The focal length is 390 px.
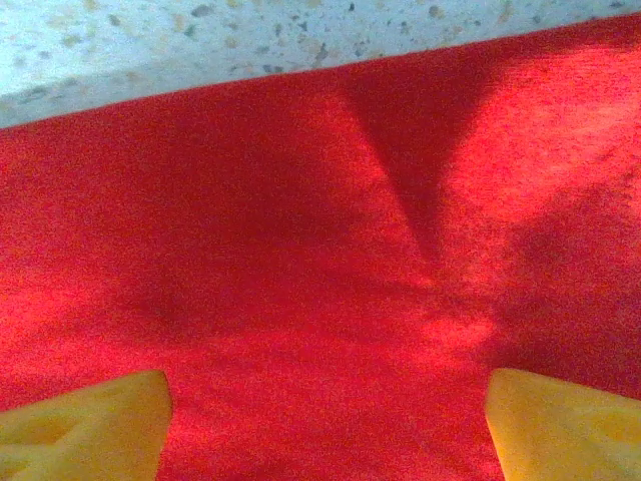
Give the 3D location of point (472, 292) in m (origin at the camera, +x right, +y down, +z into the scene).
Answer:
(0.037, 0.012, 0.096)

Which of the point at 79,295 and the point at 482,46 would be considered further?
the point at 79,295

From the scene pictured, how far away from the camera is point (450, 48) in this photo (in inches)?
3.33

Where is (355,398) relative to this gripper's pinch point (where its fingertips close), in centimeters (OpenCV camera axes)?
(0.8, 0.7, 1.4)

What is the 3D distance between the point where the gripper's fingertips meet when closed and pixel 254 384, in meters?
0.025

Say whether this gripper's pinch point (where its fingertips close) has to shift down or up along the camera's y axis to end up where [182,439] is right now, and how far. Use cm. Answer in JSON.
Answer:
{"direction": "down", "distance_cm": 2.3}

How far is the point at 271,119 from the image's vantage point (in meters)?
0.090

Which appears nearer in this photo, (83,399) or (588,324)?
(83,399)

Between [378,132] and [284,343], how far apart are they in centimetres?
5.8

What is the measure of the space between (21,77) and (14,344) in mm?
72

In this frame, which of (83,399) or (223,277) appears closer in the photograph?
(83,399)

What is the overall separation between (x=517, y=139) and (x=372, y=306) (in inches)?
2.01

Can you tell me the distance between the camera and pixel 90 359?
0.110 metres

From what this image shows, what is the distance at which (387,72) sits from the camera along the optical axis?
8.6 centimetres

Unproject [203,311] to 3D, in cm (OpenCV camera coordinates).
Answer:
(-3.1, 1.8, 10.3)

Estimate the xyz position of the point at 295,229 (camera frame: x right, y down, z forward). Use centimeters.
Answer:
(-0.6, -0.4, 9.6)

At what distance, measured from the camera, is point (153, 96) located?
0.302 ft

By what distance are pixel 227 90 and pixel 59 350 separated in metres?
0.087

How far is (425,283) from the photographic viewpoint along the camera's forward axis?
0.318 ft

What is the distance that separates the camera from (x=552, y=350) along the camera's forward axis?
0.098m

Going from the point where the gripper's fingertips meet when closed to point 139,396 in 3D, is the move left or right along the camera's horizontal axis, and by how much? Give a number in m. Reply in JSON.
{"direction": "left", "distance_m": 0.039}

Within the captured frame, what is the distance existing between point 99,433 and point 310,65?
8.4 centimetres

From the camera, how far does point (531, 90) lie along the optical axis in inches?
3.30

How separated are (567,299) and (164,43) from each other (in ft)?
0.371

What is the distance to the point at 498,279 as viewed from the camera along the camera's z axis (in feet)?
0.310
